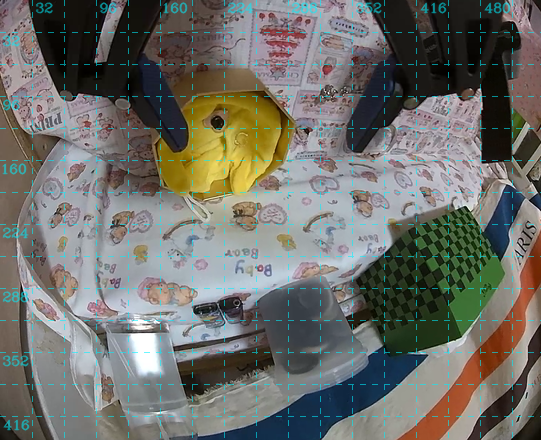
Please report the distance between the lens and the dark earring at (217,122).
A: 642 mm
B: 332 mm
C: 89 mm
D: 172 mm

D

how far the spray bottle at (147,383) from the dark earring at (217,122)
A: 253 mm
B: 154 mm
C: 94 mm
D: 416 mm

A

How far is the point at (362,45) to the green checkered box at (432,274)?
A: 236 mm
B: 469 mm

A

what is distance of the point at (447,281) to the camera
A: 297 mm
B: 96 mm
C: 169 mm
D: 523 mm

C

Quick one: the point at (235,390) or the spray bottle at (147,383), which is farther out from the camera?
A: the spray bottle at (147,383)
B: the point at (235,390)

B

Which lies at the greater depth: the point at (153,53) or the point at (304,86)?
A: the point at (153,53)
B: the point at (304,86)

B

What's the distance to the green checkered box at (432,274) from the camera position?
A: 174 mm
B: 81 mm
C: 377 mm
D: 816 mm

A

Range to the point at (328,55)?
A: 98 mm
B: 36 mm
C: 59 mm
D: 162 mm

D

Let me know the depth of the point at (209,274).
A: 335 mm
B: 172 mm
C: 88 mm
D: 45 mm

B

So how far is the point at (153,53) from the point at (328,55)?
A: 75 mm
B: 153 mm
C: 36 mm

B

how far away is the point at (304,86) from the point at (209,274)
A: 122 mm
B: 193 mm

B

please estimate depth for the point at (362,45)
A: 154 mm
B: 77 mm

A

